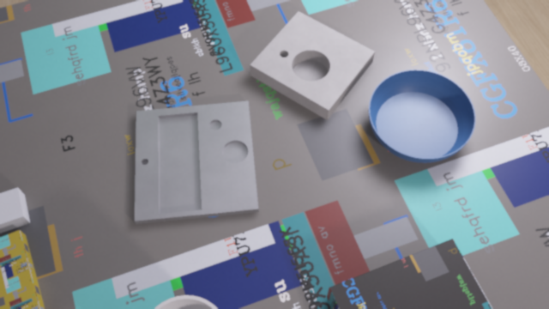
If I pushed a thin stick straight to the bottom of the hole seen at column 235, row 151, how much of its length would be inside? 0.5 centimetres.
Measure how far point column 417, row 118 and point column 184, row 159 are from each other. 28.4 centimetres.
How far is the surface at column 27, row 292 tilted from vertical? 90°.
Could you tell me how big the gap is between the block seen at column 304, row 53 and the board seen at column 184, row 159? 3.7 centimetres.
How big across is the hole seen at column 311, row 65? 4.8 centimetres.
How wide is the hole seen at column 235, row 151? 3.0 centimetres.
